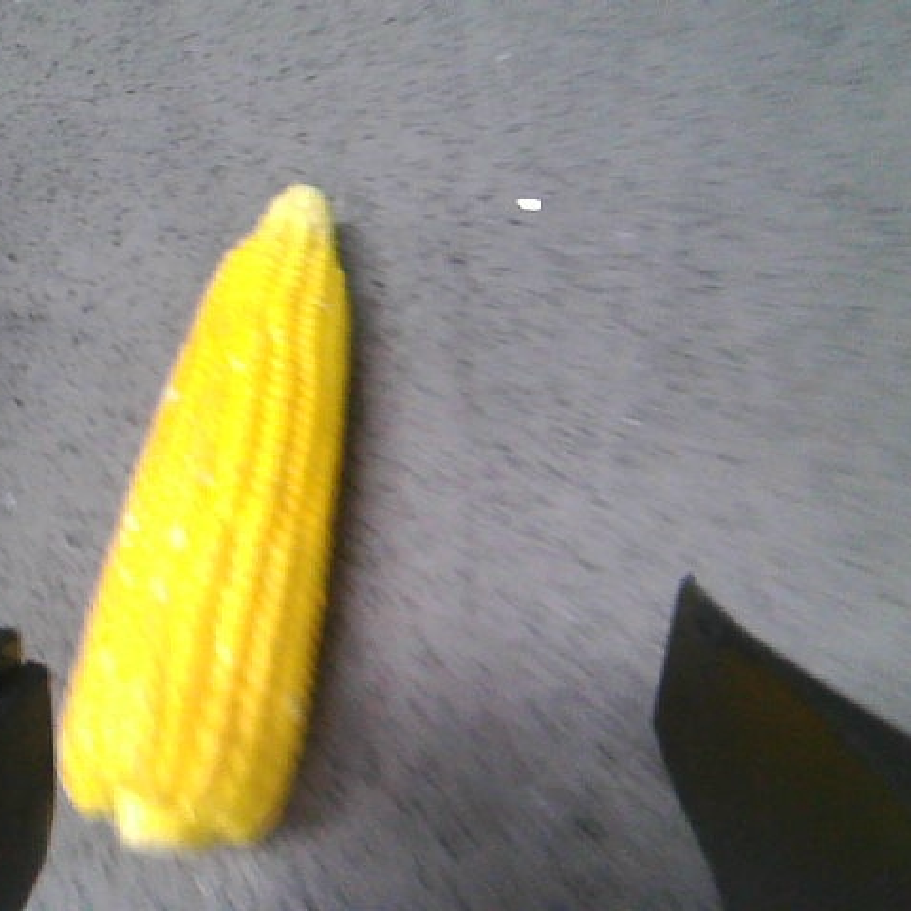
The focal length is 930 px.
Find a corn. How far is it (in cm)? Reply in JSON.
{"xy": [186, 710], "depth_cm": 19.0}
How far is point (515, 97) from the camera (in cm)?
33.5
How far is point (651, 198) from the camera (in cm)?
30.3
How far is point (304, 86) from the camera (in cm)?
35.1
